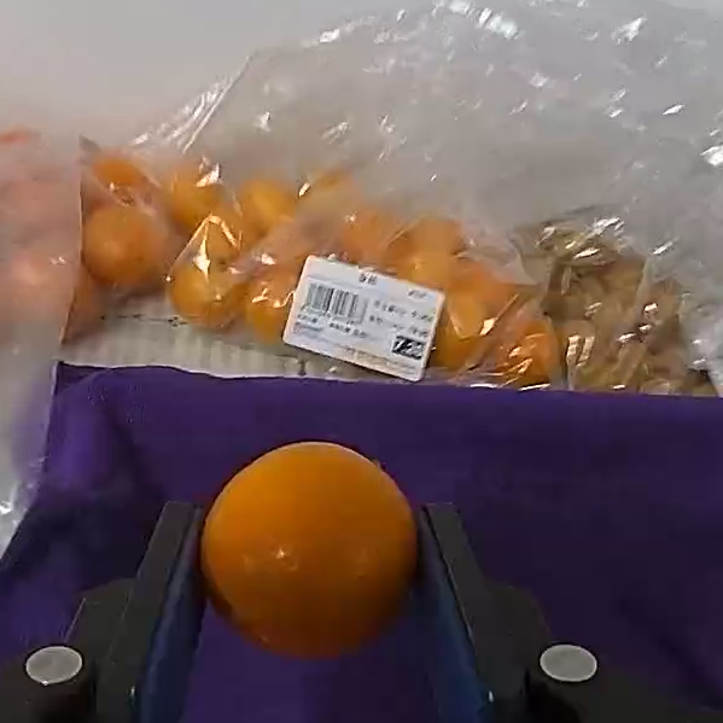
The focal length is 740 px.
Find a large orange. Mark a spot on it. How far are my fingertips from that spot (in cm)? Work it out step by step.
Where the fingertips would meet: pixel (306, 527), depth ≈ 13.1 cm
Large orange: pixel (309, 534), depth ≈ 10.1 cm
Ahead = object depth − fingertip depth = 10.1 − 13.1 = -3.0 cm
Right of the fingertips ≈ 0.0 cm
Down from the fingertips ≈ -0.7 cm
Distance = √(ahead² + right² + down²) = √((-3.0)² + 0.0² + (-0.7)²) = 3.1 cm
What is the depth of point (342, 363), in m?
0.294
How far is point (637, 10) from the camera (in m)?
0.306
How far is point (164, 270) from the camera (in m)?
0.303
